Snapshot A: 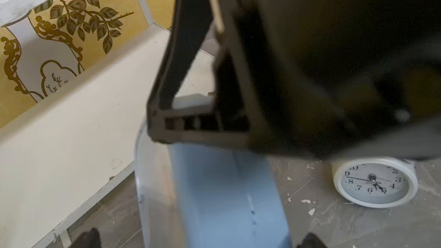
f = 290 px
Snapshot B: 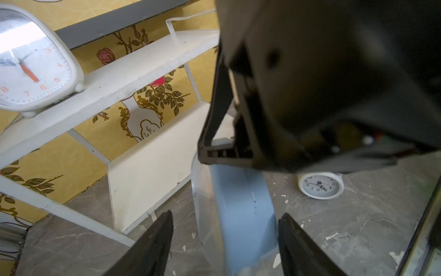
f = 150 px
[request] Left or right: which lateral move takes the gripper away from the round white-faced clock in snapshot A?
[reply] Left.
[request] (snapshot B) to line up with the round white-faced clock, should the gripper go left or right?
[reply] Right.
